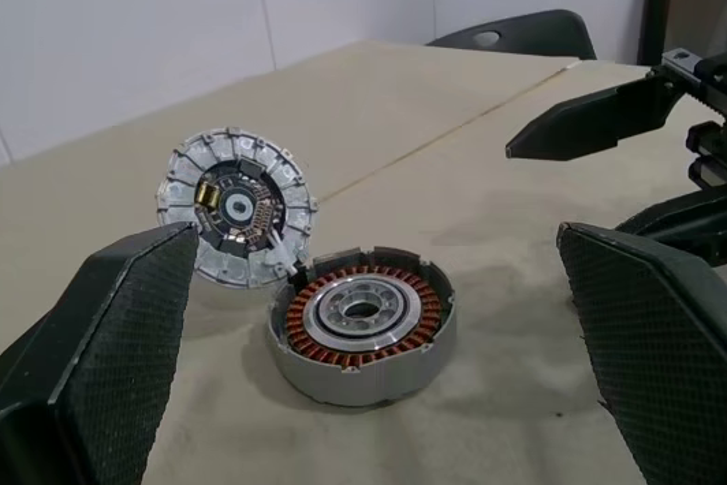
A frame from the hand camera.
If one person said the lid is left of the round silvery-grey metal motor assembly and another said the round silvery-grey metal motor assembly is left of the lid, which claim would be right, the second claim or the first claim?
The first claim.
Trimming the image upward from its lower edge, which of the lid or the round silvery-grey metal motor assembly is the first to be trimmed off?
The round silvery-grey metal motor assembly.
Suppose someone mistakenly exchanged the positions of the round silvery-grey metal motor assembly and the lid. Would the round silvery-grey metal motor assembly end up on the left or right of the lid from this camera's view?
Left.
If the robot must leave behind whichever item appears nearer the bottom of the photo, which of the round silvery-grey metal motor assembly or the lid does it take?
The lid.
